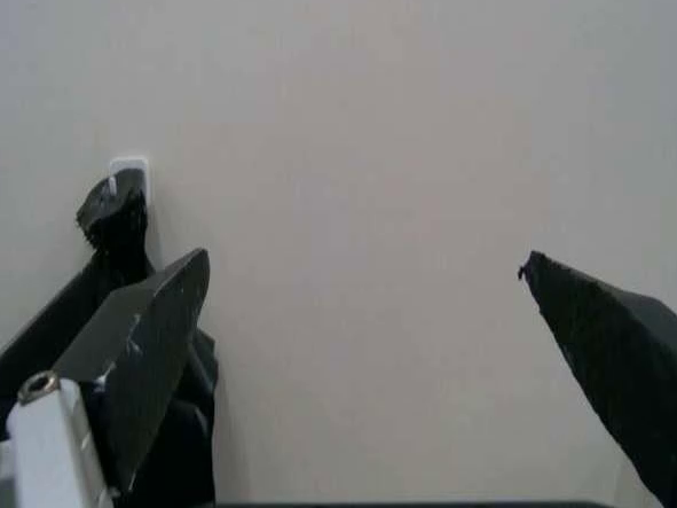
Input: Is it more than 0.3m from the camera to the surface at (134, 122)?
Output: Yes.
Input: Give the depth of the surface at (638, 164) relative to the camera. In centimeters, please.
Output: 45.3cm.
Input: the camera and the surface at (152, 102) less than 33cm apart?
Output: No.
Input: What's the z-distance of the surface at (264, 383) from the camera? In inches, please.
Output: 17.2in.
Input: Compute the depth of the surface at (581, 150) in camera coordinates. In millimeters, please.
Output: 454mm.
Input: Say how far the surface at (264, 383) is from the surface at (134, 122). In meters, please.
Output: 0.292m.
